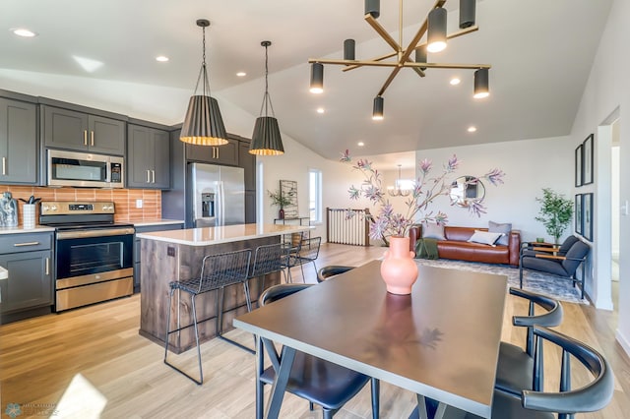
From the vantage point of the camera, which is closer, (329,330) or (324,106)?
(329,330)

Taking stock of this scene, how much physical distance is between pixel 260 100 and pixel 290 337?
5340 mm

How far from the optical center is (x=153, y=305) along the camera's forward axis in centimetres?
275

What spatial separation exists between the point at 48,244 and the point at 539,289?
6.20 m

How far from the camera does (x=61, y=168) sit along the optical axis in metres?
3.54

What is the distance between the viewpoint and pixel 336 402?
1.16 m

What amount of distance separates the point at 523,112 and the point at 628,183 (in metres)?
3.08

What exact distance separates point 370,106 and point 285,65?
6.01ft

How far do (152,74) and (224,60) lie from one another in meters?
1.07

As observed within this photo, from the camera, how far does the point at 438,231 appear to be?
21.9 ft

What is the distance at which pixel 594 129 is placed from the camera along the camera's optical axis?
3.82 meters

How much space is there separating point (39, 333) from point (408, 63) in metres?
3.92

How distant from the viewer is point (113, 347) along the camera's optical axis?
2584 mm

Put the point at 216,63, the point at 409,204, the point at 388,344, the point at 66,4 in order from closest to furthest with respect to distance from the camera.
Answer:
the point at 388,344 → the point at 409,204 → the point at 66,4 → the point at 216,63

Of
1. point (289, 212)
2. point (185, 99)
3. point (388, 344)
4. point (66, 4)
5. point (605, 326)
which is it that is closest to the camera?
point (388, 344)

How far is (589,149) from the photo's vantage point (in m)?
4.08

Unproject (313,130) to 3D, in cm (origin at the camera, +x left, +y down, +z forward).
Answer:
(3, -178, 684)

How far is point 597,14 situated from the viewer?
3162mm

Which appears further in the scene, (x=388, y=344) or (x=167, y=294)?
(x=167, y=294)

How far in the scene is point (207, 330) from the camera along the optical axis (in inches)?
110

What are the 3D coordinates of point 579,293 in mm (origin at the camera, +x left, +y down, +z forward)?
(-3636, 1158, 4191)

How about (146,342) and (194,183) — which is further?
(194,183)

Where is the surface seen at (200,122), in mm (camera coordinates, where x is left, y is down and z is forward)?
(1034, -786, 2748)
